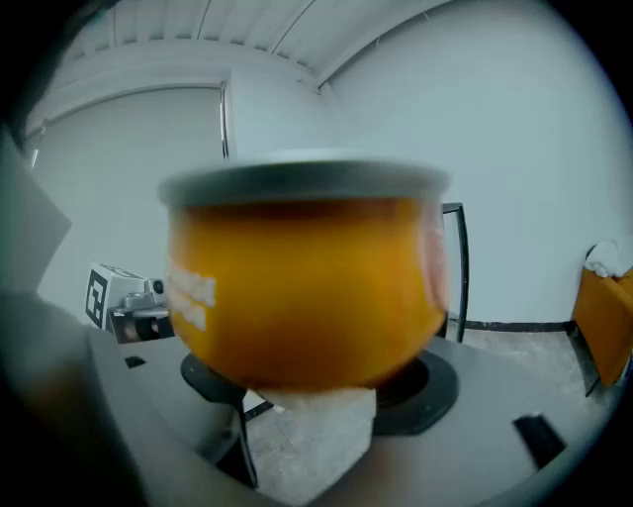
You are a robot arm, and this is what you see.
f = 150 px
Looking at this photo, what's the depth of the surface at x=196, y=163? -> About 0.787 m
Estimate, in the real 3D scene, the distance from the surface at x=394, y=154 to the surface at x=196, y=163. -> About 1.495 m
The surface at x=261, y=135 is how far from the camera? -> About 0.860 m
depth of the surface at x=389, y=143 -> About 1.007 m
Tell me the distance from the viewpoint to the surface at x=315, y=131. -> About 1.152 m
Give the depth of the surface at x=394, y=154 relative to the camera. -> About 1.008 m
which is nearer, the surface at x=328, y=143 or the surface at x=278, y=125 -> The surface at x=278, y=125
